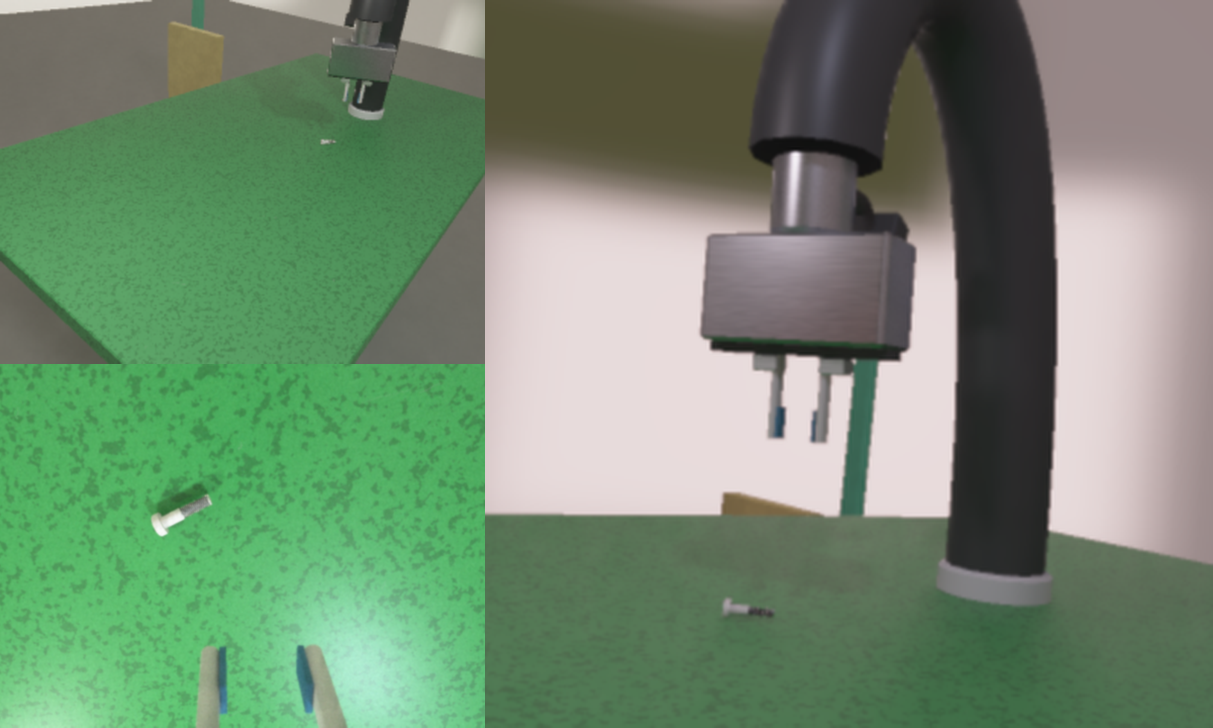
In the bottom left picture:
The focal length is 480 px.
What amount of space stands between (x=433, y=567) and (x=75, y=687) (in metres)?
0.214

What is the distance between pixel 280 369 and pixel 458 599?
0.158m

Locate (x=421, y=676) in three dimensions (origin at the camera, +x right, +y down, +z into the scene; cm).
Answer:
(10.4, 7.6, 28.6)

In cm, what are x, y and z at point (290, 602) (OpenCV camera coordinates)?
(2.6, 3.1, 26.5)

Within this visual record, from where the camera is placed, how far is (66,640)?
0.265 meters

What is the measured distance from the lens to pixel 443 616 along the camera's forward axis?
0.896 feet

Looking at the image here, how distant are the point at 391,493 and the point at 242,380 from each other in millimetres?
94

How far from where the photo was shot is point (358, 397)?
0.230 metres

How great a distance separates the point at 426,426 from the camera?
23.7 centimetres

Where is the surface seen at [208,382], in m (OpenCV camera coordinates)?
(-0.016, -0.077, 0.224)

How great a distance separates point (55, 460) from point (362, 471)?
15.3 centimetres

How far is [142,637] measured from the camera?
0.876ft

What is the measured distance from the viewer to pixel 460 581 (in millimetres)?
266

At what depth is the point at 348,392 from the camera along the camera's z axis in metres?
0.229

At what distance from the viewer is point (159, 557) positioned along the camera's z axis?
0.826 ft

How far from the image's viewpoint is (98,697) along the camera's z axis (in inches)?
10.98
